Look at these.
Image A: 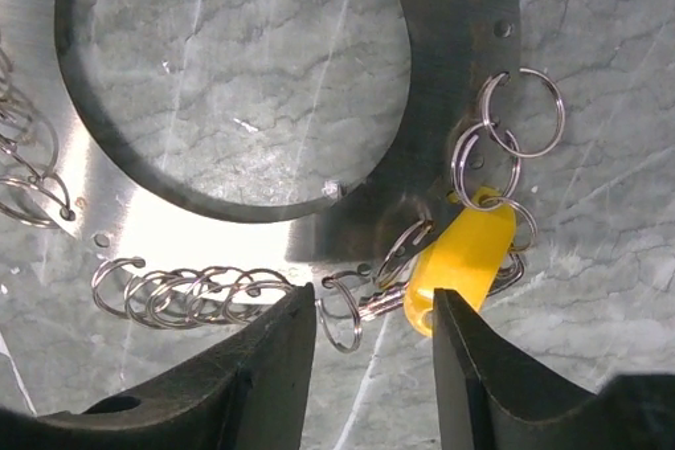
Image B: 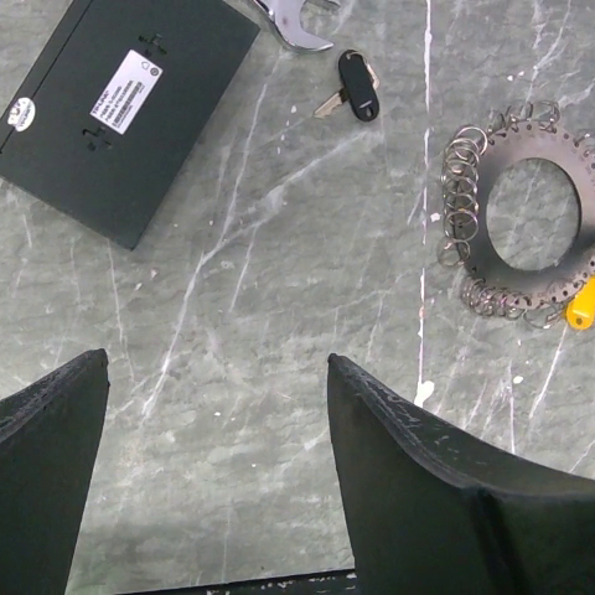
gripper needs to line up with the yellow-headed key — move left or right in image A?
right
